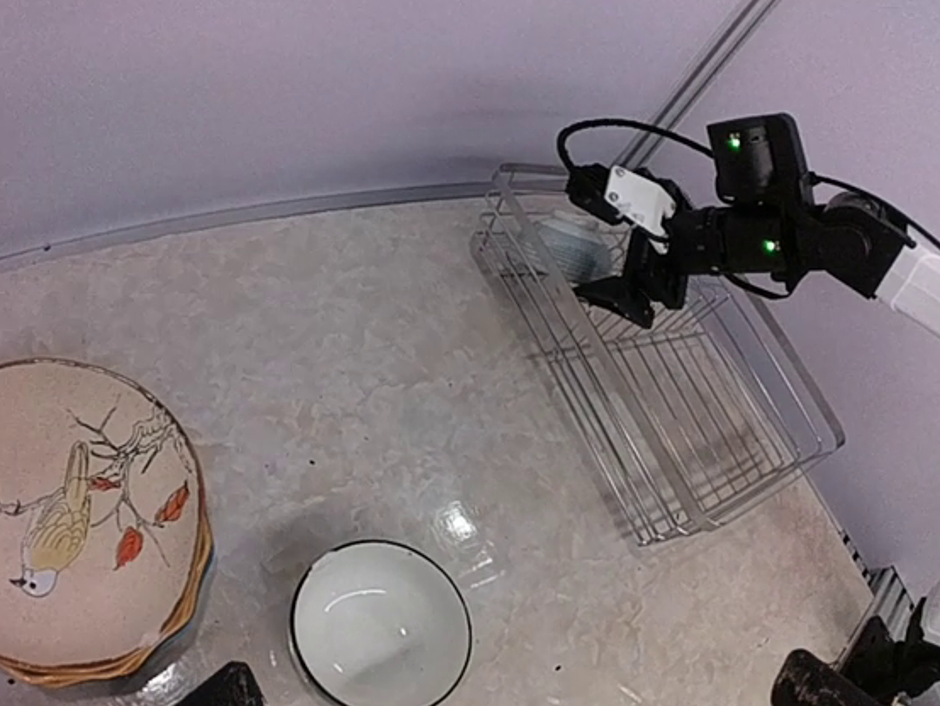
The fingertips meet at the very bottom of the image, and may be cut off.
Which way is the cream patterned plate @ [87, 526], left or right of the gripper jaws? Left.
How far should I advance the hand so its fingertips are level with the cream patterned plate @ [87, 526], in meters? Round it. About 0.17 meters.
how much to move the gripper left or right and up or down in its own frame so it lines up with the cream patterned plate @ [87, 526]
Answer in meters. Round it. Left by 0.25 meters, down by 0.11 meters.
